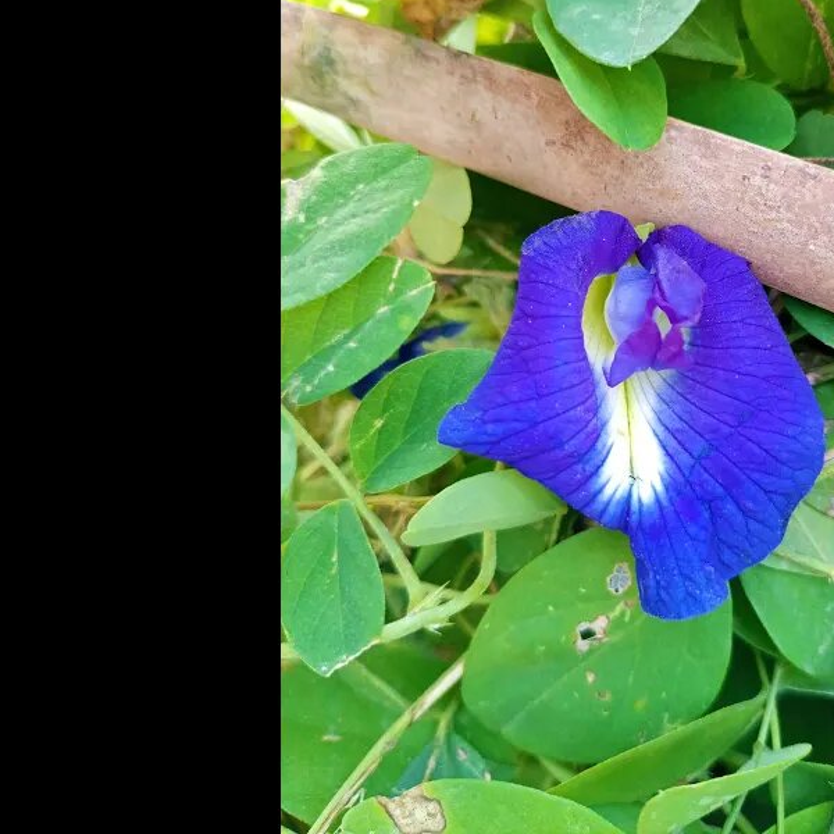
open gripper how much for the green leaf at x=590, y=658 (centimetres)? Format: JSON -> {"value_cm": 2.9}
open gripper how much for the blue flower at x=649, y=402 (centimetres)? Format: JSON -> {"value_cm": 4.8}
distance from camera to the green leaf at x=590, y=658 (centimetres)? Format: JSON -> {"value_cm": 21.9}
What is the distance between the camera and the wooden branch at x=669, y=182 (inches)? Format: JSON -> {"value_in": 8.7}
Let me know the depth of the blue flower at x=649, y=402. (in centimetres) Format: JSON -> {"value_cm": 21.4}
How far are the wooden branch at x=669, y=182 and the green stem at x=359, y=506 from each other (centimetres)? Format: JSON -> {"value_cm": 5.7}
